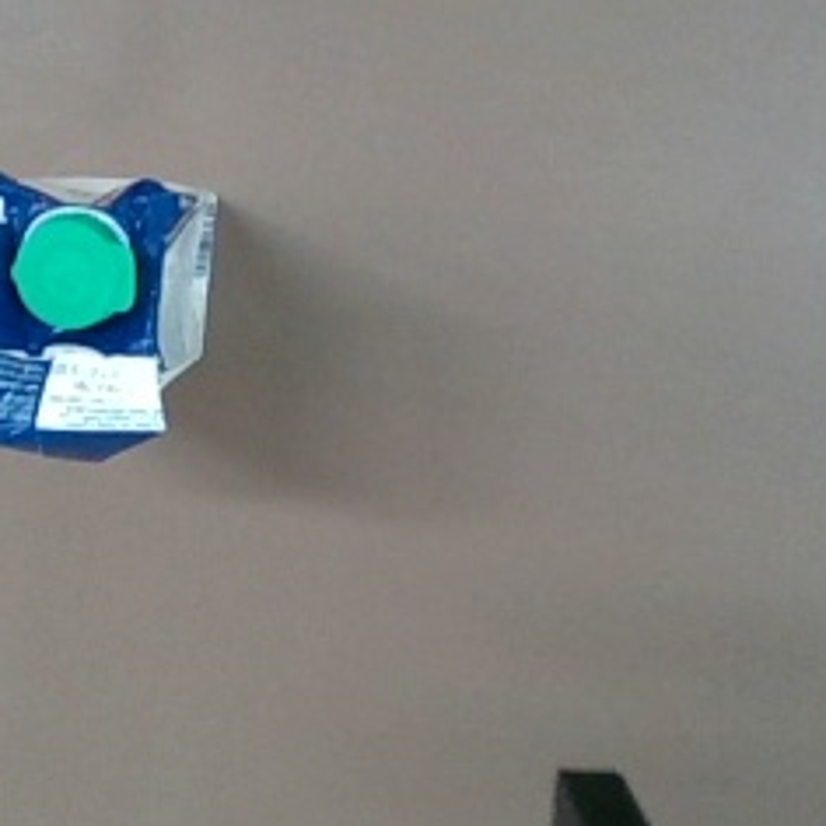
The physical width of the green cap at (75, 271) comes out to 3.3 cm.
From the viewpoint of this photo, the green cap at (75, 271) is 37.7 cm away.
